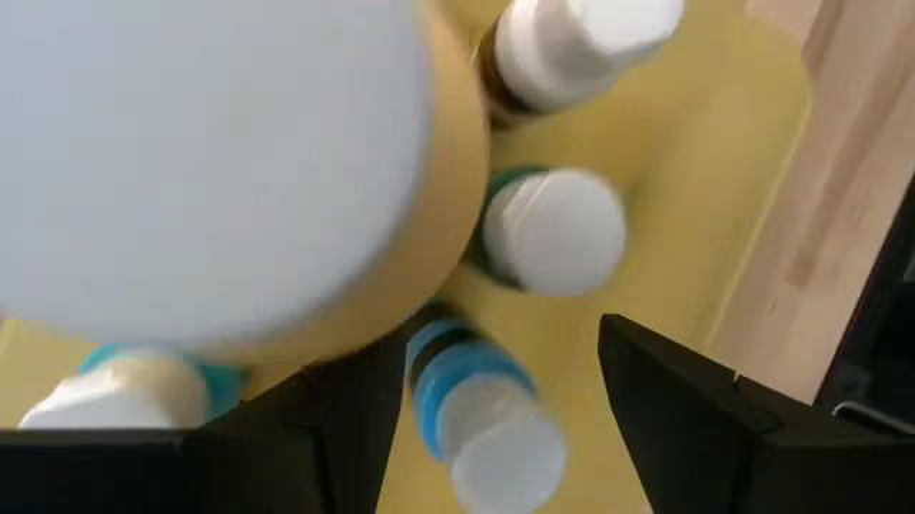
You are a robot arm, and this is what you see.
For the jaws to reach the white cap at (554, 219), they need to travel 1 cm right, 3 cm up and 0 cm back.
